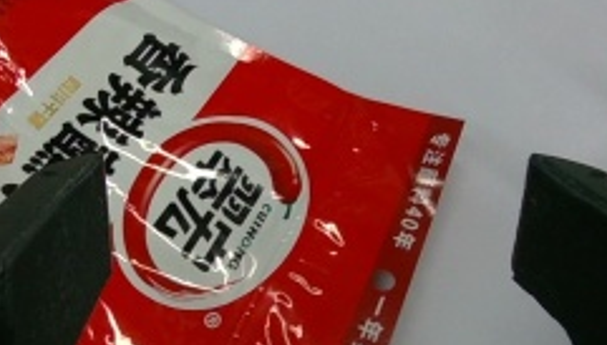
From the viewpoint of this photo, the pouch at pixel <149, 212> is 193 millimetres away.
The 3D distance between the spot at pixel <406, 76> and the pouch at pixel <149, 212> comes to 137 millimetres.
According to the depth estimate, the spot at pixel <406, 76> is 260 millimetres from the camera.
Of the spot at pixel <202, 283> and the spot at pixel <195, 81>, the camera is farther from the spot at pixel <195, 81>.
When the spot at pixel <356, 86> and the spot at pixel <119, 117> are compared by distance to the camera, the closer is the spot at pixel <119, 117>.
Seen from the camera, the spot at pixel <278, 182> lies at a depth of 212 millimetres.
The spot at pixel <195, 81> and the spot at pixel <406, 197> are 99 millimetres apart.
